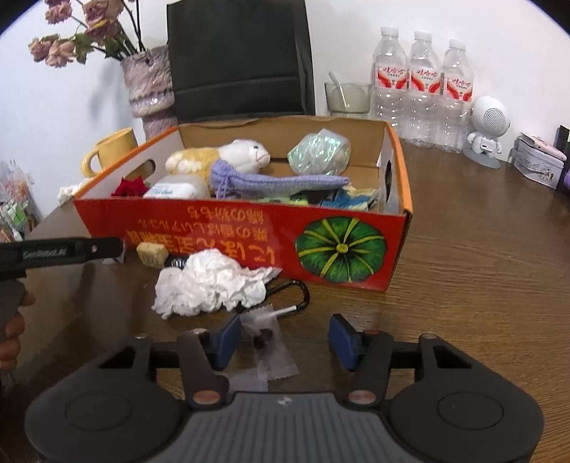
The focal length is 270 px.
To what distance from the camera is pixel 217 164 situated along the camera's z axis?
9.88 inches

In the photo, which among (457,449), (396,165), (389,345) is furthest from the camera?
(396,165)

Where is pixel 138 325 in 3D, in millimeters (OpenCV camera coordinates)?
(-118, 55, 183)

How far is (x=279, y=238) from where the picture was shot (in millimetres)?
176

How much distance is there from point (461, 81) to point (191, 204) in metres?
0.47

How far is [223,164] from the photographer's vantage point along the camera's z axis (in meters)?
0.25

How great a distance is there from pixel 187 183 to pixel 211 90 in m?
0.27

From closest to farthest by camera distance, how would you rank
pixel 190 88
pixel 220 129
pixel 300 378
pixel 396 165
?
pixel 300 378
pixel 396 165
pixel 220 129
pixel 190 88

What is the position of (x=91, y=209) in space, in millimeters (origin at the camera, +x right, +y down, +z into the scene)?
(-204, -48, 219)

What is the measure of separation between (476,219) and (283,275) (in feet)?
0.77

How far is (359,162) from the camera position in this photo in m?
0.34

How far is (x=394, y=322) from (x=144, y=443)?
16.9 centimetres

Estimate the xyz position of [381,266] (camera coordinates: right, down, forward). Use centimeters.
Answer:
(6.3, 0.7, 17.0)

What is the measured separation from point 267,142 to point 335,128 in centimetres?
10.1

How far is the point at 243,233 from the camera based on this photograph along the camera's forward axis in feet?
0.60

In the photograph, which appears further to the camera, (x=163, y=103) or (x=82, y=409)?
(x=163, y=103)

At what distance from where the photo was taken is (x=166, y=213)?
188 millimetres

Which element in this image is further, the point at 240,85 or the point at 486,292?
the point at 240,85

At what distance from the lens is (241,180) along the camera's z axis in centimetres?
24.6

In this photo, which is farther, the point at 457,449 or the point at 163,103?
the point at 163,103

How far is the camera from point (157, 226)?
204 millimetres

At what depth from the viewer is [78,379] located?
0.05 metres

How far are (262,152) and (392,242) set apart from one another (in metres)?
0.22
